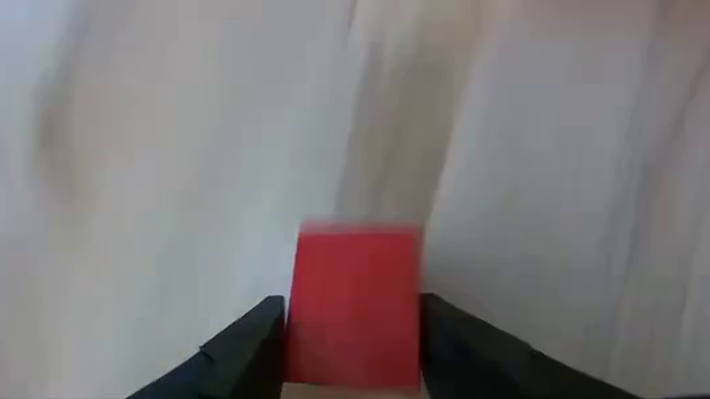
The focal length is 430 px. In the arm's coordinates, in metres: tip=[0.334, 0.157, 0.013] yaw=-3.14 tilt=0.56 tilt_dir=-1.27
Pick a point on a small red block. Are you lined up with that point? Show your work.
Small red block: at (355, 283)
Spot straight below the gripper: (348, 316)
Error right in the image ≈ 0.003 m
Error up in the image ≈ 0.008 m
Image right, in the arm's axes = (cos(yaw), sin(yaw)) = (cos(-3.14), sin(-3.14)) = (-1.000, -0.002)
Image up, in the arm's axes = (-sin(yaw), cos(yaw)) = (0.002, -1.000)
Move = error right × image right + error up × image up = 0.003 × (-1.000, -0.002) + 0.008 × (0.002, -1.000) = (-0.003, -0.008) m
Goal = tip + move = (0.334, 0.157) + (-0.003, -0.008) = (0.331, 0.149) m
Distance to move = √((-0.003)² + (-0.008)²) = 0.009 m
Lined up (within 0.02 m)? 0.009 < 0.02, so yes
